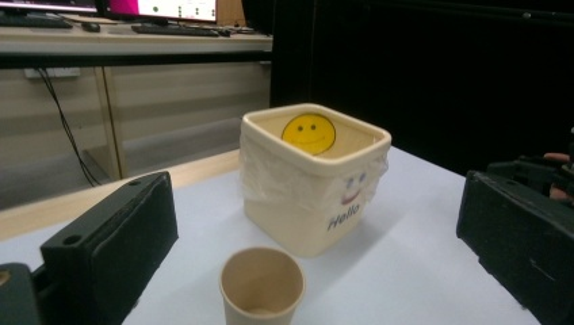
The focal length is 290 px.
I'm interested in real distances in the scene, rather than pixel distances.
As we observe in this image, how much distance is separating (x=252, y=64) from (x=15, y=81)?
4.048 ft

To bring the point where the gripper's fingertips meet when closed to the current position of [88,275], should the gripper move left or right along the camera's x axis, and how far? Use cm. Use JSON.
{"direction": "left", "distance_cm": 4.8}

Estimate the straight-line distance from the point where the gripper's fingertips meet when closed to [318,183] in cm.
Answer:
20.2

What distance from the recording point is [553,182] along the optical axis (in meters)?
0.394

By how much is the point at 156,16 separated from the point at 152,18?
2.4 cm

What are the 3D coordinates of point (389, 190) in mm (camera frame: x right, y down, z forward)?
(194, 52, 559)

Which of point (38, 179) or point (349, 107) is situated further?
point (38, 179)

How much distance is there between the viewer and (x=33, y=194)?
1.388 metres

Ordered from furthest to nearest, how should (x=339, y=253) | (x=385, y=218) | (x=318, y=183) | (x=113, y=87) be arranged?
(x=113, y=87), (x=385, y=218), (x=339, y=253), (x=318, y=183)

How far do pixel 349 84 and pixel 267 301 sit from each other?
960 mm

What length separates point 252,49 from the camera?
59.67 inches

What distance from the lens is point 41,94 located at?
118.8 centimetres

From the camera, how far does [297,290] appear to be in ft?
0.873

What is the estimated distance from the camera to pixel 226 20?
181.0 centimetres

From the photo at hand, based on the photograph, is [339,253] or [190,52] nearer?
[339,253]

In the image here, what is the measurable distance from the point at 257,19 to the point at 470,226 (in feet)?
6.486

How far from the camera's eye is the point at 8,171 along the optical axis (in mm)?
1503

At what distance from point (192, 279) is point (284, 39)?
3.881 ft

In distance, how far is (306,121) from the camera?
1.571ft

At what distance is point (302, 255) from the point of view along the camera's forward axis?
0.379 metres

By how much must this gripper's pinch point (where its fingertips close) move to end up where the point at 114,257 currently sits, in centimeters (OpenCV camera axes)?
(-4.6, 1.3, -5.1)

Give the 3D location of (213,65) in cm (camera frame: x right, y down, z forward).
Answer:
(-44.5, -58.5, 176.5)

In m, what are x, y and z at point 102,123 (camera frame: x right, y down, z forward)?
(-0.894, -0.188, 1.410)

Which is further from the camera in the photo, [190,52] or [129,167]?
[129,167]

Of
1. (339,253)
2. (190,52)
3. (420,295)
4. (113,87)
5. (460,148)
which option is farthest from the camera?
(113,87)

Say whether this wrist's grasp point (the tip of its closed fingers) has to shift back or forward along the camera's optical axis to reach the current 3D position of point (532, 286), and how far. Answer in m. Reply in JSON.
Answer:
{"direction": "back", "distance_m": 0.048}

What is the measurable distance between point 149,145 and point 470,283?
5.983 ft
